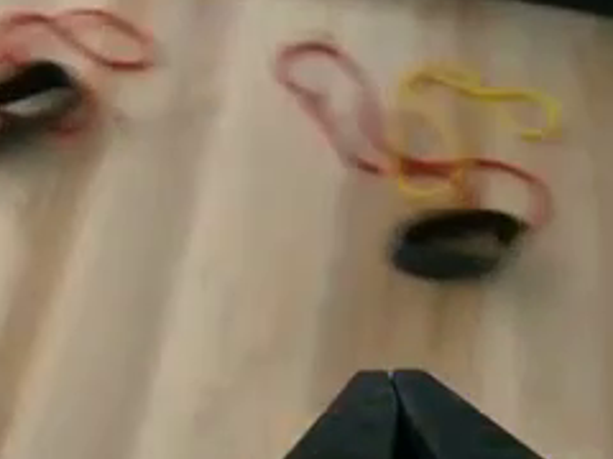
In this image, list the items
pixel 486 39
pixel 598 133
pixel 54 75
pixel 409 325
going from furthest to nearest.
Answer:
pixel 486 39 → pixel 598 133 → pixel 54 75 → pixel 409 325

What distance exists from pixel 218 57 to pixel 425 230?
136 mm

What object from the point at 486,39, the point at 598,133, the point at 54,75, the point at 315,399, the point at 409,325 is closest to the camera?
the point at 315,399

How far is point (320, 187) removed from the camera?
0.35 m

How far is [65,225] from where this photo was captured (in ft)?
1.09

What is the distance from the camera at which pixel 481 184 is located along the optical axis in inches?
14.35

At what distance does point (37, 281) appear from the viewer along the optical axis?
12.53 inches

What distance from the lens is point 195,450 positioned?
287mm

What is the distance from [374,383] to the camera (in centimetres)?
9.9

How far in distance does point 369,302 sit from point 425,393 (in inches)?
9.13

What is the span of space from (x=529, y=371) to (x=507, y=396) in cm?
1.5

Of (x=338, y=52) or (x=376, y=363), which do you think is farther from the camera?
(x=338, y=52)

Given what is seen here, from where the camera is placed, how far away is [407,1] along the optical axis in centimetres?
42.5

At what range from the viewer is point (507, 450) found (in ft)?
0.26

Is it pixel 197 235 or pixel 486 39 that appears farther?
pixel 486 39

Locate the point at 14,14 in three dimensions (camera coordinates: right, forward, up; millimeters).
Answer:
(-137, 394, 101)

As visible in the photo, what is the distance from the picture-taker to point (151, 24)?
15.76 inches

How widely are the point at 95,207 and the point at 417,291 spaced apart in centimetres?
13.5

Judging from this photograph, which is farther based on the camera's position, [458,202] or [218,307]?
[458,202]

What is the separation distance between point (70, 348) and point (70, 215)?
59 mm

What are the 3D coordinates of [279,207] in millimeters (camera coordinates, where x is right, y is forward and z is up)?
(-11, 347, 9)

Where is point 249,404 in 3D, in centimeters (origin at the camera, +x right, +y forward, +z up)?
(-2.1, 29.8, -6.3)

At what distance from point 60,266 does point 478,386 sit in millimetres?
167
